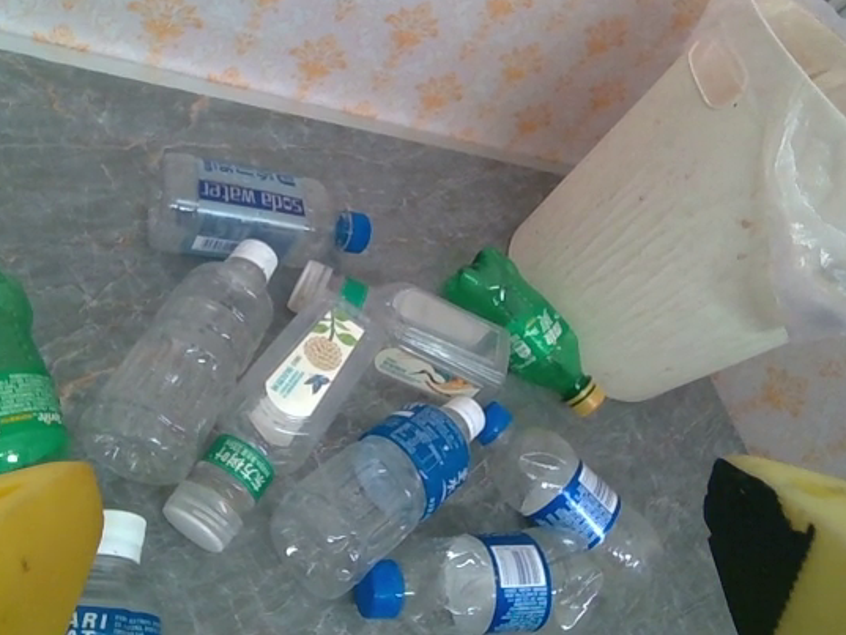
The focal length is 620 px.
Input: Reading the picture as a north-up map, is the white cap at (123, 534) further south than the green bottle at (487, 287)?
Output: Yes.
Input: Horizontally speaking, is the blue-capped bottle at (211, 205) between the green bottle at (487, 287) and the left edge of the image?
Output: Yes.
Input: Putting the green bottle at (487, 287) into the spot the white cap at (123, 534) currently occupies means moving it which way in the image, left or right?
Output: Left.
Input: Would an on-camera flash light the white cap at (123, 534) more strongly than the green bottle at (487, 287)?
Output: Yes.
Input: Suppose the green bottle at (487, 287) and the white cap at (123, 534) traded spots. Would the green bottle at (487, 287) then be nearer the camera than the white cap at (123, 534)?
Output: Yes.
